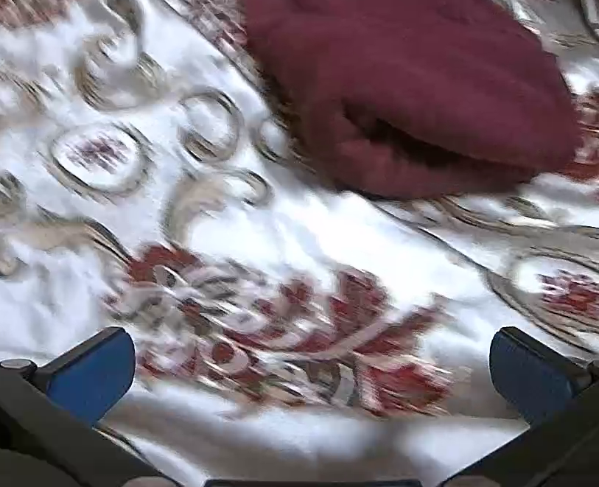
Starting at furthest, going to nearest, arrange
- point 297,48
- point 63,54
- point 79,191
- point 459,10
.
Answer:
point 459,10 → point 63,54 → point 297,48 → point 79,191

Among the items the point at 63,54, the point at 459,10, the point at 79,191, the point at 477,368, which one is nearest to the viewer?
the point at 477,368

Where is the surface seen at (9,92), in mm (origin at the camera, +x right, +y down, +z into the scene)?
(-202, -101, 338)

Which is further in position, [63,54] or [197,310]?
[63,54]

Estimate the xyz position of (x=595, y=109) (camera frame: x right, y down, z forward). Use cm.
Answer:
(24.8, -10.9, 40.8)

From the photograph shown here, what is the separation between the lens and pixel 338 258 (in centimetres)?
27.1

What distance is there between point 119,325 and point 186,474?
0.090 metres

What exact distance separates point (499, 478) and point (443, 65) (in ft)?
0.971

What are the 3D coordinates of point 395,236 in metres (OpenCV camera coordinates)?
(0.048, -0.003, 0.278)

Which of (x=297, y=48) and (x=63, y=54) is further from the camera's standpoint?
(x=63, y=54)

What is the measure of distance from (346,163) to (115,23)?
0.253 m

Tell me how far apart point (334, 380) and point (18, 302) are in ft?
0.478

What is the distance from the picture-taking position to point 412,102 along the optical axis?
285mm

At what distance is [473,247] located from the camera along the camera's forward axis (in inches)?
11.25

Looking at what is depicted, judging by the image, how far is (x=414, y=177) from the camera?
1.013ft

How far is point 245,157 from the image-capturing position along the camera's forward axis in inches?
13.05

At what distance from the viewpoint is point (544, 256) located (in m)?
0.280

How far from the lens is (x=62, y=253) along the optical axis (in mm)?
257

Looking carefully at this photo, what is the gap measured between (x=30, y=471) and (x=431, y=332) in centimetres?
18.4

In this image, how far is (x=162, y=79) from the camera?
36.6cm

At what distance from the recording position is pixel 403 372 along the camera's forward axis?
209 mm

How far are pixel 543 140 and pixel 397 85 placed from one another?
10.2cm

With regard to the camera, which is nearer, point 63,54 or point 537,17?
point 63,54
